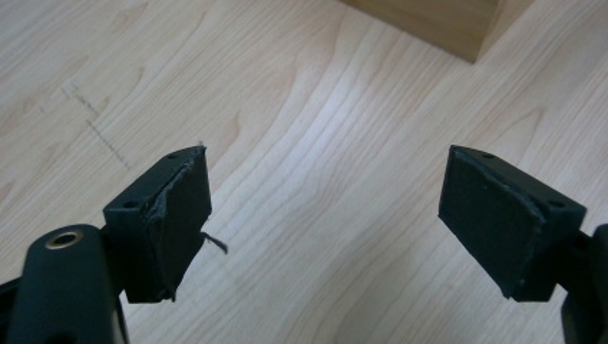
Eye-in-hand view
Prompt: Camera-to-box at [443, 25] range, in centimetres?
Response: 16.9

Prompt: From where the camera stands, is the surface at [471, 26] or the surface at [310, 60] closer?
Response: surface at [471, 26]

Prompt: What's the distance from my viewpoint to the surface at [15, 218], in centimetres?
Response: 19.5

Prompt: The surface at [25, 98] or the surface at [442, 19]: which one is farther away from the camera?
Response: surface at [25, 98]

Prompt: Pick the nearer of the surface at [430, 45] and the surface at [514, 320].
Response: surface at [514, 320]

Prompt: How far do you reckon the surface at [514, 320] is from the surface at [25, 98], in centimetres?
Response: 34.7

